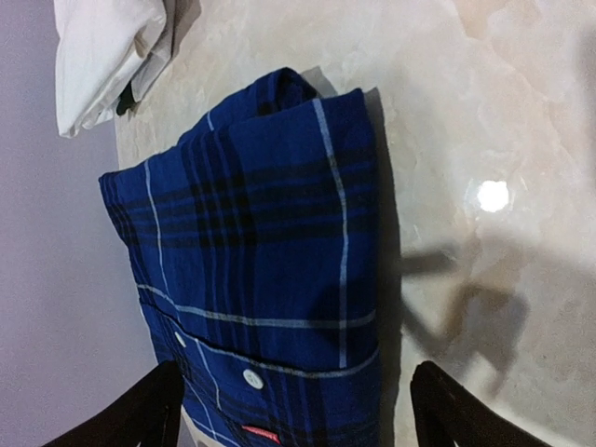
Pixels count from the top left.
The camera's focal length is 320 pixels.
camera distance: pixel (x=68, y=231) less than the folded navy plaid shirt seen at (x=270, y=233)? no
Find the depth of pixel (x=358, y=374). ~4.9 inches
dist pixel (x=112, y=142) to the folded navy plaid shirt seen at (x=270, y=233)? ~18.2 inches
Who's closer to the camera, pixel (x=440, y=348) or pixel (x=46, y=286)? pixel (x=440, y=348)
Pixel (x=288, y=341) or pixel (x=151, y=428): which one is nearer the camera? pixel (x=151, y=428)
